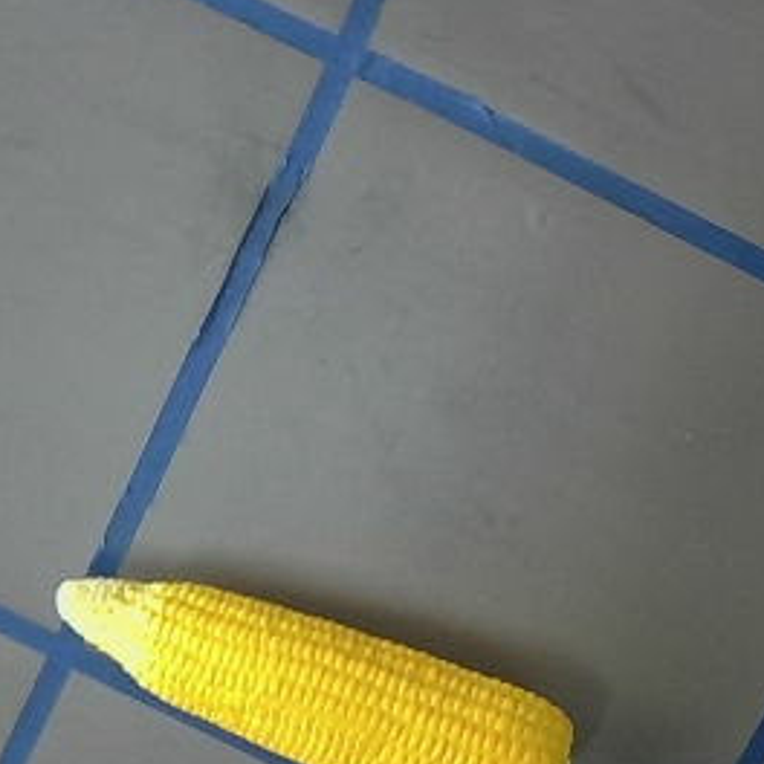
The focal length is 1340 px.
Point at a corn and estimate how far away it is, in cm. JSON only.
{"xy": [447, 739], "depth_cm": 44.2}
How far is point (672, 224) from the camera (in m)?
0.45
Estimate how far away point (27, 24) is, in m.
0.45
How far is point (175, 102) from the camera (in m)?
0.45
